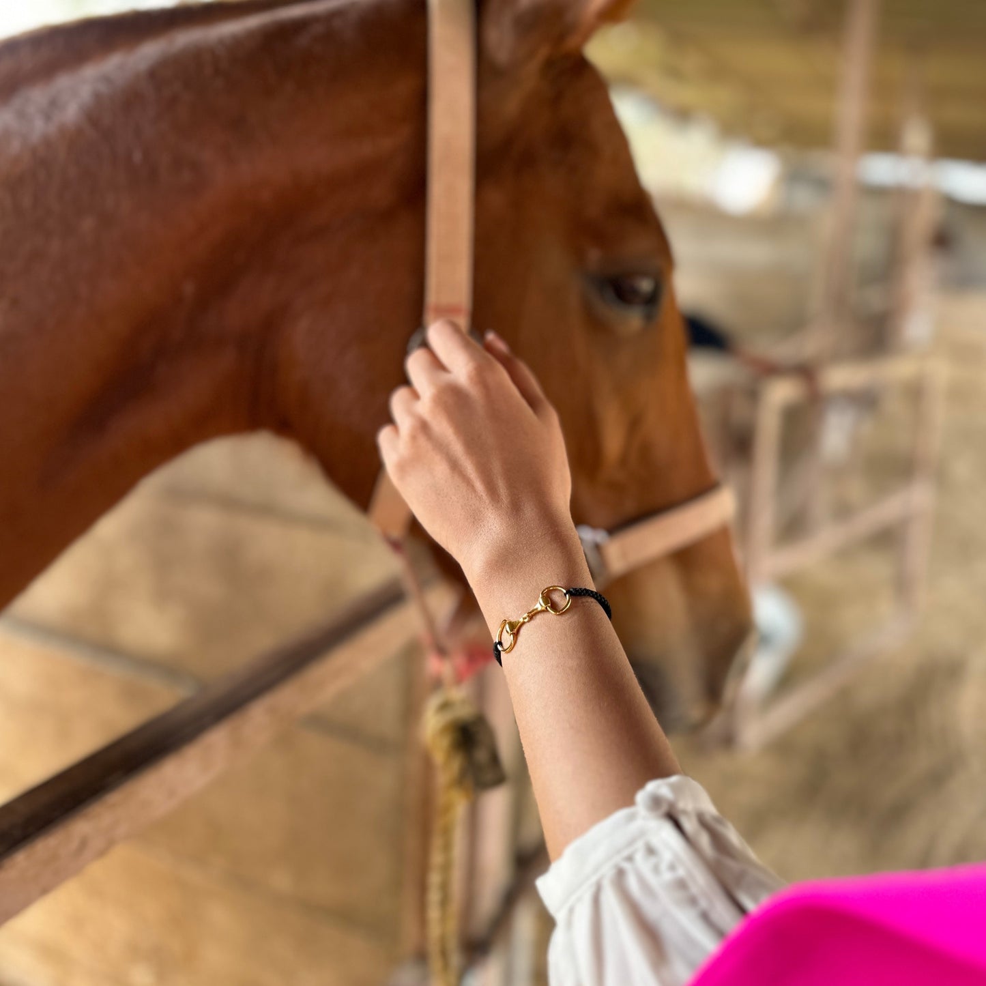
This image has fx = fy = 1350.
depth from camera for the black braided cord bracelet at pixel (568, 595)
Roughly is fine. Spell it out.
Answer: twenty-five inches
Which one is closer to the lens, the bracelet at pixel (540, 609) or pixel (429, 120), in this image?
Answer: the bracelet at pixel (540, 609)
I'd like to know the distance between pixel (177, 200) and the black braided cord bracelet at pixel (568, 595). Roughly is fine. Spell it out.
Answer: eighteen inches
how far away is pixel (534, 18) from the camera in this shot
Roughly is fine. Spell it out.
Answer: thirty-six inches
Depth estimate for pixel (40, 185), please. Roughly is fine. Spell it out.
Answer: thirty-five inches
what depth is pixel (177, 200) at
Roughly is fine. Spell it out.
Answer: thirty-six inches
If you measured straight from pixel (429, 120) to the bracelet at pixel (540, 609) with a ruler, what would you get? Roughly is fine. Spell it out.
Answer: eighteen inches
